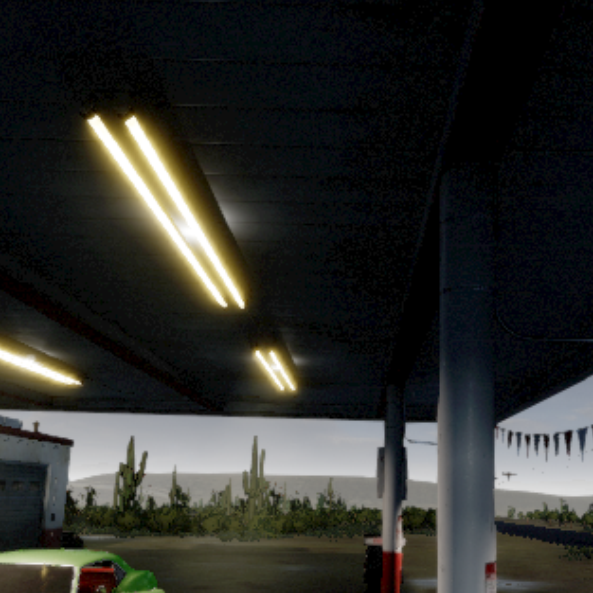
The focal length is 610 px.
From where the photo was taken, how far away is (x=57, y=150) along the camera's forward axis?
3.85m

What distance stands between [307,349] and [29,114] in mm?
5133

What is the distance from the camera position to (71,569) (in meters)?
7.75

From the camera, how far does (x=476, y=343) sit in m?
2.90

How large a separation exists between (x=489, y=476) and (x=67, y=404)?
12276mm

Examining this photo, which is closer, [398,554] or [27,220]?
[27,220]

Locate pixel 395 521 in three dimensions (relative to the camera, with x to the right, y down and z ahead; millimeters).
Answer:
(1466, 3347, 8467)

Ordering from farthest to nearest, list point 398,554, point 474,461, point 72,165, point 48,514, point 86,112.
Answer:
point 48,514 → point 398,554 → point 72,165 → point 86,112 → point 474,461

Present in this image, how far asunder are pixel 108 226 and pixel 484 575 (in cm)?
362

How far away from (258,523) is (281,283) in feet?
145

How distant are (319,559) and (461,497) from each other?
72.2 feet

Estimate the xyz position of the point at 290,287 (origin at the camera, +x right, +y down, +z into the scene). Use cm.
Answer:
(-3, -5, 582)

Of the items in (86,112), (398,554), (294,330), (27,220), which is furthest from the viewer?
(398,554)

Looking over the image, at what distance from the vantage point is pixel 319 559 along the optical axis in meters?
22.6

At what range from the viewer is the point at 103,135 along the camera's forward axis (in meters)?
3.26

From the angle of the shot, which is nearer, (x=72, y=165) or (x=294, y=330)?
(x=72, y=165)

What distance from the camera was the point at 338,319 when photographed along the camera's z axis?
673cm

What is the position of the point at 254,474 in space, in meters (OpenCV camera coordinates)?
(-4.55, 20.14, 66.43)

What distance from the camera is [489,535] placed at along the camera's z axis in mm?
2633

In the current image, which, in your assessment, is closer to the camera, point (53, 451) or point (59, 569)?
point (59, 569)

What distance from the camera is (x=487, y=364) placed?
2.89 metres

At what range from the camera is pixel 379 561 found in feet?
29.3

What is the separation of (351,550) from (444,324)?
2756cm
